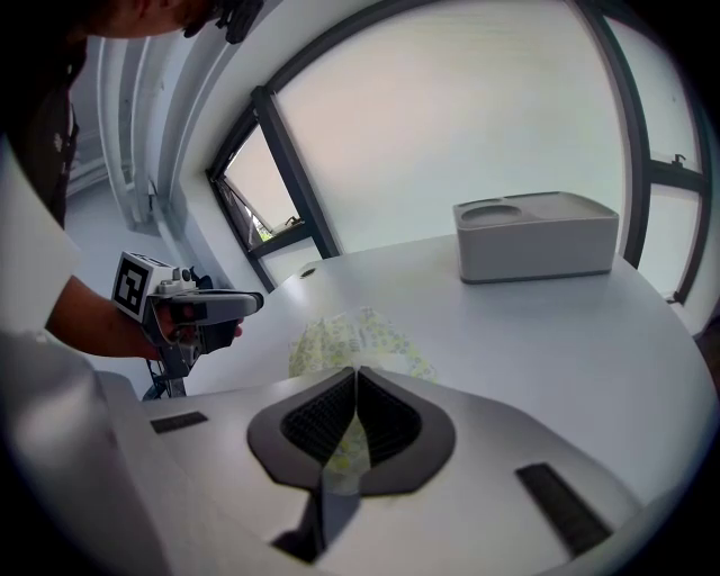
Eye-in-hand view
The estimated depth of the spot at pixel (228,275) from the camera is 1.263 metres.
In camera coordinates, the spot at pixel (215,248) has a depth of 1.164 metres.
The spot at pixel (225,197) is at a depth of 1.159 metres.
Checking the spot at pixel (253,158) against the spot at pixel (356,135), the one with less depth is the spot at pixel (356,135).
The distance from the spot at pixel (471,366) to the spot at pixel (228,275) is 1.690 metres.
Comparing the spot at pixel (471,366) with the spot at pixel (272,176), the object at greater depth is the spot at pixel (272,176).
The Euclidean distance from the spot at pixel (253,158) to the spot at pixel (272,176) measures 0.207 metres.
